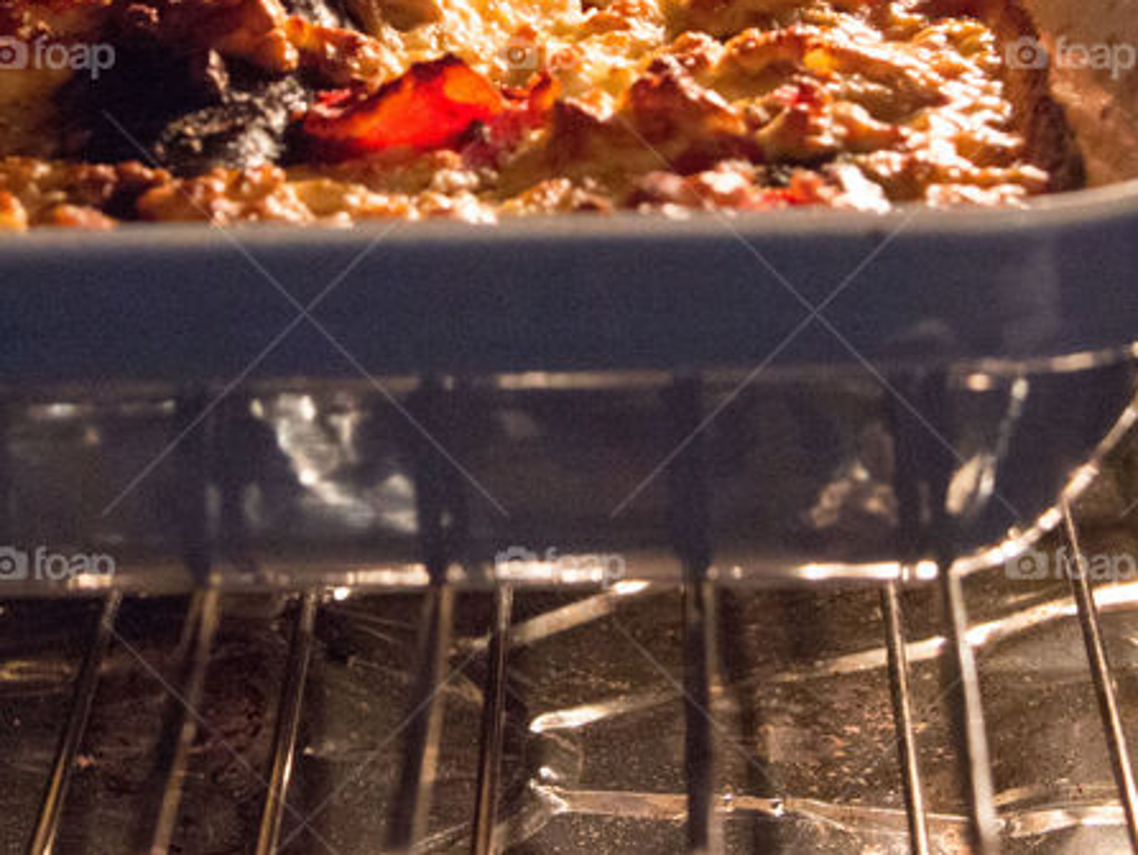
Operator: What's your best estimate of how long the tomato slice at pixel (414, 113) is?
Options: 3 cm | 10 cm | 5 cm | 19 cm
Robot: 5 cm
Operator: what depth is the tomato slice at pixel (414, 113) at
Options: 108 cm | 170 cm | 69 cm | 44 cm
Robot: 69 cm
